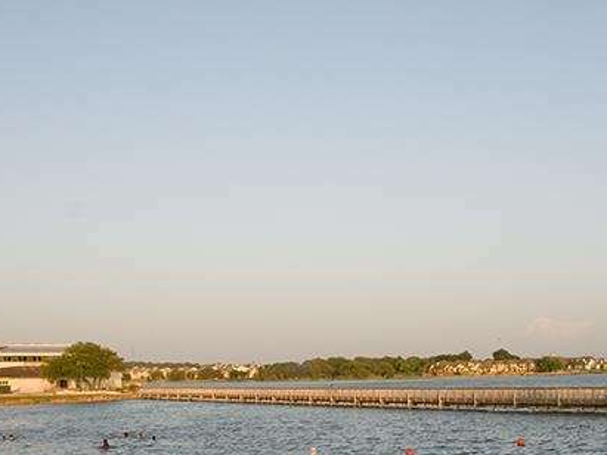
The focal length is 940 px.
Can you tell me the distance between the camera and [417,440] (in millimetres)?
70413

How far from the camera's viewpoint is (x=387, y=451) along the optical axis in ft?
209

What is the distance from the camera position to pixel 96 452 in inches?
2744

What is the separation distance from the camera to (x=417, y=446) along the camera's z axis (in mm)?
65491

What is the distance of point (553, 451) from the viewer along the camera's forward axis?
5783cm

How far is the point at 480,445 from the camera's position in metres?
64.6

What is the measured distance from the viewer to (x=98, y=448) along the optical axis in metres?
73.6

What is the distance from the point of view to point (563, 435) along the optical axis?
2694 inches

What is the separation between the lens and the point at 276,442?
2968 inches
